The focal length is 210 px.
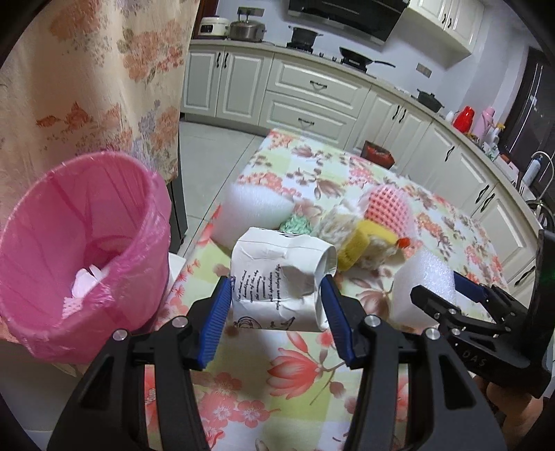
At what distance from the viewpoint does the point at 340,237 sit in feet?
0.68

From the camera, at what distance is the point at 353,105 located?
4.414ft

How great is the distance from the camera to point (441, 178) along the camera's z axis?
1098 millimetres

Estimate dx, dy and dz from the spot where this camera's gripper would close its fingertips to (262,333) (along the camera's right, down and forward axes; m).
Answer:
(-0.013, 0.067, 0.060)

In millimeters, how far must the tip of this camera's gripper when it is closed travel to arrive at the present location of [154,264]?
93

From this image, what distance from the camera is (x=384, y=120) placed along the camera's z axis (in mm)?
1364

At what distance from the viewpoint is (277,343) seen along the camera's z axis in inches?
7.35

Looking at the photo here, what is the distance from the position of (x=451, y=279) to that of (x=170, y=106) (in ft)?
2.08

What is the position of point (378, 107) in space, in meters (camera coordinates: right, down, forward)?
(0.779, -0.919, 1.305)

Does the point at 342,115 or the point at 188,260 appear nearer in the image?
the point at 188,260

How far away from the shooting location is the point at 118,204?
0.824 feet

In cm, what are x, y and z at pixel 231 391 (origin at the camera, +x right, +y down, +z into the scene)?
(-4.0, 14.5, 14.7)

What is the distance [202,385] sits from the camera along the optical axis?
14.4 cm

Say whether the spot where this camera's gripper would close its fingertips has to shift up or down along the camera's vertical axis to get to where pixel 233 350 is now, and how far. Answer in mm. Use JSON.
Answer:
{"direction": "down", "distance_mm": 79}

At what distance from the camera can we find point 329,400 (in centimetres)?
15.4

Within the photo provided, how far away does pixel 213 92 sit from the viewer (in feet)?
4.73

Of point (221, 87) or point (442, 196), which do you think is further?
point (221, 87)

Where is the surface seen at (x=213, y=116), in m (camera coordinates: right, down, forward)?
(-0.535, -0.967, 1.605)

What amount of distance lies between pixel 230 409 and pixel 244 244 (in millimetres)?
152

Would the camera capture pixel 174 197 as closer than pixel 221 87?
Yes

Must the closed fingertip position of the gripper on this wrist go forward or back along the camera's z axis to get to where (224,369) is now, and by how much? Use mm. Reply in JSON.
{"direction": "forward", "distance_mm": 29}

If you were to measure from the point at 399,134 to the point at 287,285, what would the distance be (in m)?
1.82

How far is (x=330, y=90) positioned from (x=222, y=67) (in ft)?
2.76

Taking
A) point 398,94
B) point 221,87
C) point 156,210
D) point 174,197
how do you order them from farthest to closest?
point 221,87, point 398,94, point 174,197, point 156,210

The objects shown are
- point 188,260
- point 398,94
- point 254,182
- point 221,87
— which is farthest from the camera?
point 221,87

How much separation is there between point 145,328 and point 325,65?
1.68 m

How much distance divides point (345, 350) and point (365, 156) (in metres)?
1.65
